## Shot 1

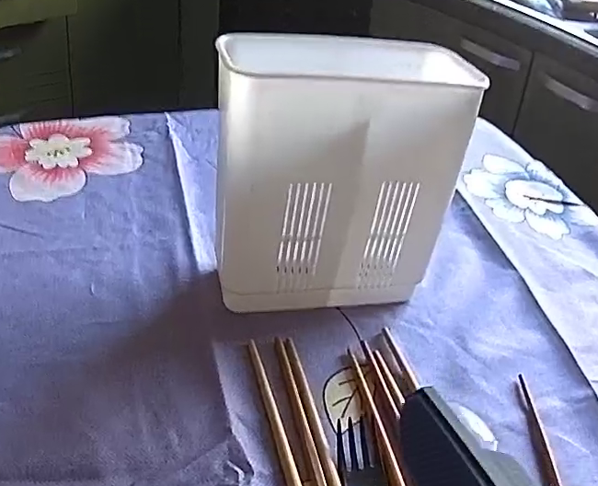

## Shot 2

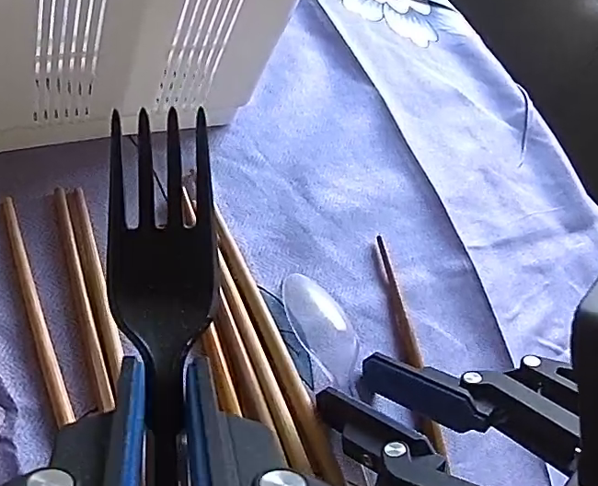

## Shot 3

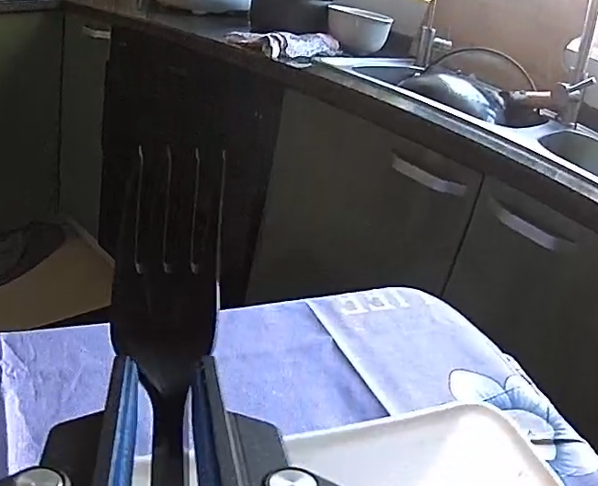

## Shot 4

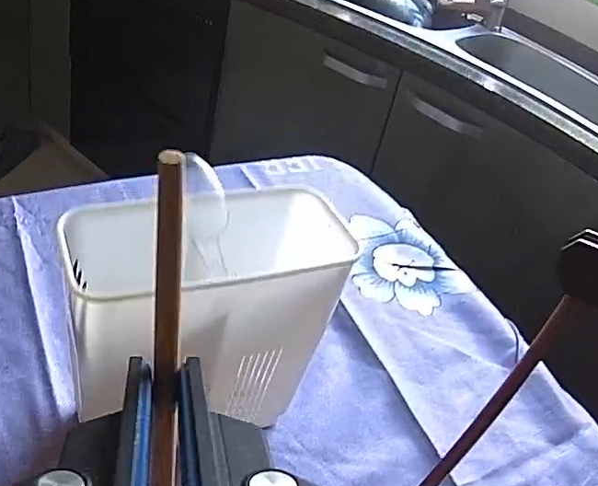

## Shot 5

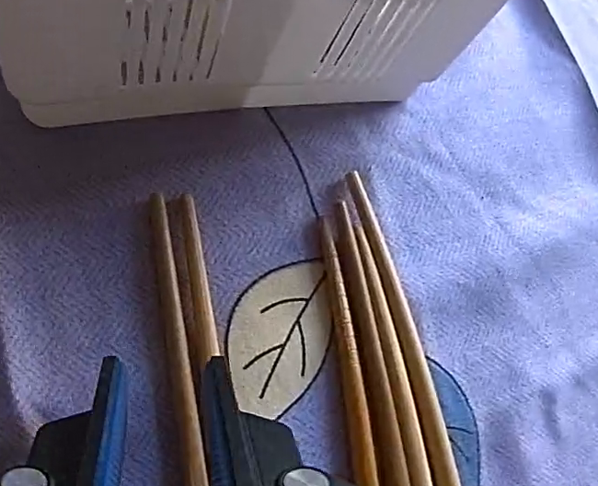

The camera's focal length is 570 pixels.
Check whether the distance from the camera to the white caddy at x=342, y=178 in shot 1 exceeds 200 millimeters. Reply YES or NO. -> YES.
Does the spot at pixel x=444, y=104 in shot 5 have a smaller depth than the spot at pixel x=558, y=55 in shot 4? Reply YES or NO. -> YES.
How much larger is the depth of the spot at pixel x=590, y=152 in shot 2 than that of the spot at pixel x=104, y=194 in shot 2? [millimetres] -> 518 millimeters.
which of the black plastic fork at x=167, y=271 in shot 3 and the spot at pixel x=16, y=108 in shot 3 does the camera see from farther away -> The spot at pixel x=16, y=108 in shot 3.
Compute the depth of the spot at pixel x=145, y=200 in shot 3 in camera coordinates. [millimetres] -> 132 millimeters.
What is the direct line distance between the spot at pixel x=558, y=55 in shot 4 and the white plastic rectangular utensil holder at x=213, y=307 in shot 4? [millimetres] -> 1215 millimeters.
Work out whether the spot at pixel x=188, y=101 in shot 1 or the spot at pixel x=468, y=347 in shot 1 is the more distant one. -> The spot at pixel x=188, y=101 in shot 1.
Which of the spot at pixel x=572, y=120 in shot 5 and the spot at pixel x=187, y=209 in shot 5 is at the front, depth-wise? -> The spot at pixel x=187, y=209 in shot 5.
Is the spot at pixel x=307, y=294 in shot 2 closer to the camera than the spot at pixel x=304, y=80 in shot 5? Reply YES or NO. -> NO.
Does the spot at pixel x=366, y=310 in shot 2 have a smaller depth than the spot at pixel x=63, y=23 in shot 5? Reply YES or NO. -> NO.
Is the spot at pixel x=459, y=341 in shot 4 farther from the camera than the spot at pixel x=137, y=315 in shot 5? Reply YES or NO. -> YES.
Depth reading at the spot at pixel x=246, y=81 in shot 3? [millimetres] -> 1048 millimeters.
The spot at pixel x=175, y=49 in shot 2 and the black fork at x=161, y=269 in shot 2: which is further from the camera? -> The spot at pixel x=175, y=49 in shot 2.
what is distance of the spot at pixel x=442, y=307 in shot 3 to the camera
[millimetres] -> 526 millimeters.
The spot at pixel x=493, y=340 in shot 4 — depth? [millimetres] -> 499 millimeters.
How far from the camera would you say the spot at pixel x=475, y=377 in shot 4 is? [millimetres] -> 462 millimeters.
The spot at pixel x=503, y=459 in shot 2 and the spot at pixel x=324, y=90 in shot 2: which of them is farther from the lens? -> The spot at pixel x=324, y=90 in shot 2.
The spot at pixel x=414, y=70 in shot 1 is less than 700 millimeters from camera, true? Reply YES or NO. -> YES.
